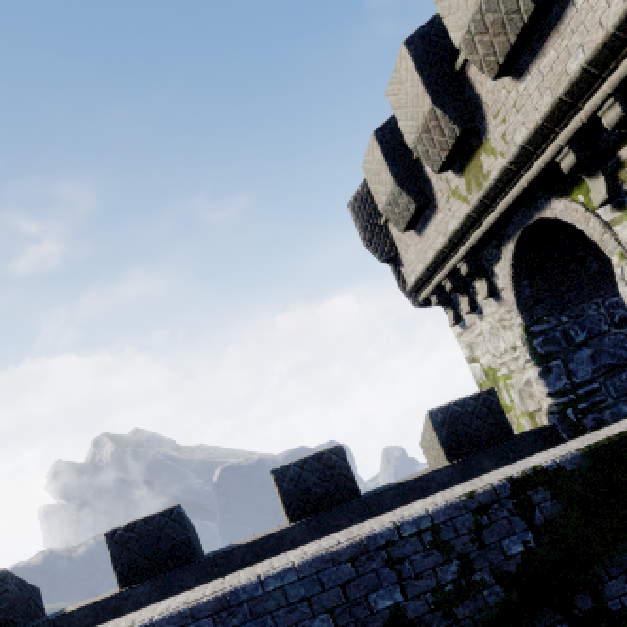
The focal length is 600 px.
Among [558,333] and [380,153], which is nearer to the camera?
[558,333]

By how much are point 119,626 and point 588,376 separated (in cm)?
866

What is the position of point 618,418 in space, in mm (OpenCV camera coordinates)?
(5265, 1865, 10721)

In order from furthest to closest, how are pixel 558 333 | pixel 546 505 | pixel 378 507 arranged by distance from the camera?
pixel 558 333 > pixel 378 507 > pixel 546 505

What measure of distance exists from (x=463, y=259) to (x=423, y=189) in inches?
62.8

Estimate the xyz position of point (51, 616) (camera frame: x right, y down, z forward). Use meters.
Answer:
(-4.29, 4.98, 9.39)

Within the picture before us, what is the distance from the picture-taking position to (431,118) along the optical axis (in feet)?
32.7

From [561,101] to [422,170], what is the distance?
4.46 meters

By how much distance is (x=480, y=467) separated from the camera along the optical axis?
10.5m

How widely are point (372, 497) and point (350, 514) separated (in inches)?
18.9

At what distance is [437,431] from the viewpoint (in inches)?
427

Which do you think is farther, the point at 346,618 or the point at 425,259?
the point at 425,259

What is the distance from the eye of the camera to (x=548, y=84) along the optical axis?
783 cm

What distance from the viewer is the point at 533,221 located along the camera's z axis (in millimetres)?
9809

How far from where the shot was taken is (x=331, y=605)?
594 centimetres

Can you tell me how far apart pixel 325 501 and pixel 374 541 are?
428 cm

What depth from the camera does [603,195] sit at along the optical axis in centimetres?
795

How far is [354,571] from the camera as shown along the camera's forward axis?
6.05 metres

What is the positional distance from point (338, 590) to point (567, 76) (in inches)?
251

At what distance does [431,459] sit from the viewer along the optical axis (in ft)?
37.9

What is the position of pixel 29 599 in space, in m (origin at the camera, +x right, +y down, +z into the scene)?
(-4.94, 4.98, 9.94)

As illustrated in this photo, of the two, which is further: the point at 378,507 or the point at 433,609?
the point at 378,507

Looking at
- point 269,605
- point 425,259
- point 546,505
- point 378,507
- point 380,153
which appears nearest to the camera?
point 269,605
